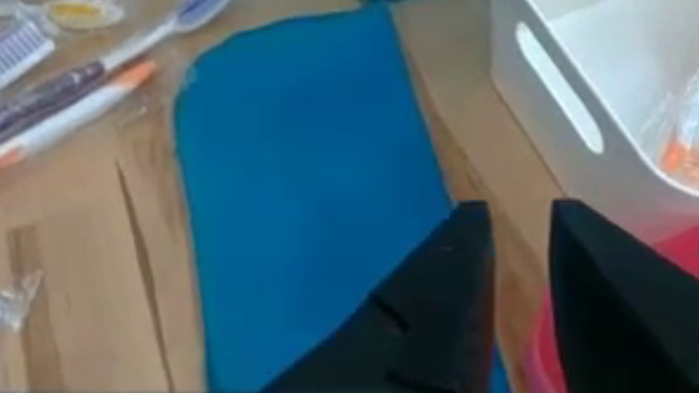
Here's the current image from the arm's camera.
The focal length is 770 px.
Prompt: At what distance from the camera does point (x=535, y=90) appear? Round it.
Response: 11 in.

Prompt: Between point (x=373, y=210) and point (x=608, y=196), which is further from where the shot was taken?
Response: Point (x=373, y=210).

Prompt: So how far away from us is point (x=191, y=241) in this picture? Round it.
Response: 12 in.

Prompt: How far into the scene is point (x=413, y=64), counting from the camera? Round it.
Response: 13 in.

Prompt: Where along the depth axis is point (x=154, y=243), counting from the camera? Round it.
Response: 12 in.

